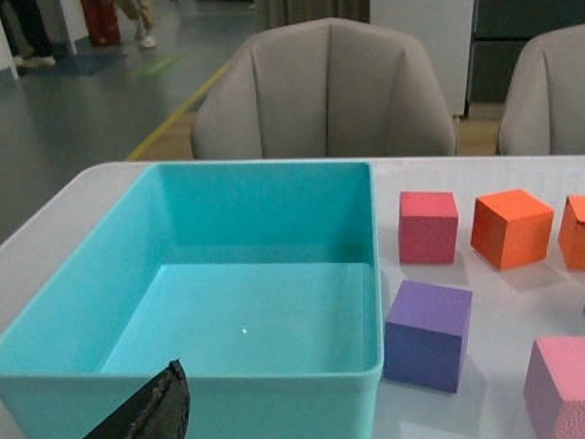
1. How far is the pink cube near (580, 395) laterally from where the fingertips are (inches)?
right: 5.4
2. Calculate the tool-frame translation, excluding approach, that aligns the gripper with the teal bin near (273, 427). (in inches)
left: 2.1, down: 7.7
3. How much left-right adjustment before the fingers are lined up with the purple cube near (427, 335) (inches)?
right: 2.0
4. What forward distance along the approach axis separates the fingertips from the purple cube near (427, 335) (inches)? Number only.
9.5
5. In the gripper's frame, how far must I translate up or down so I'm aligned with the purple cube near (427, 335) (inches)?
down: 7.6
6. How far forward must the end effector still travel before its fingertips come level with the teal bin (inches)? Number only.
6.1
